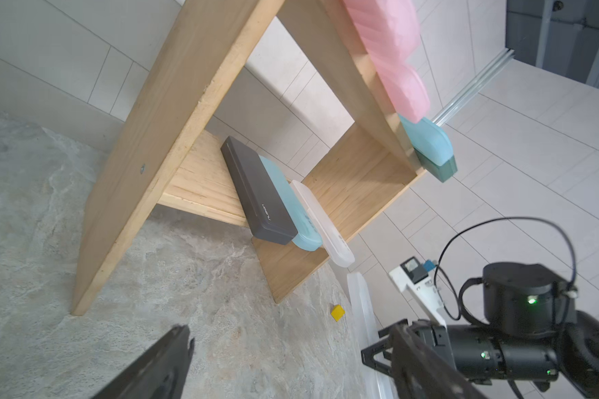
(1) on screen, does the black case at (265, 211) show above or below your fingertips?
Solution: above
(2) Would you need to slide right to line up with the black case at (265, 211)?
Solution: no
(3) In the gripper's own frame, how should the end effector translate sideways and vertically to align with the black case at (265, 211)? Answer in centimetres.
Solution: 3 left / 5 down
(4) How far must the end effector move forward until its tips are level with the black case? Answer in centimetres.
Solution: 20
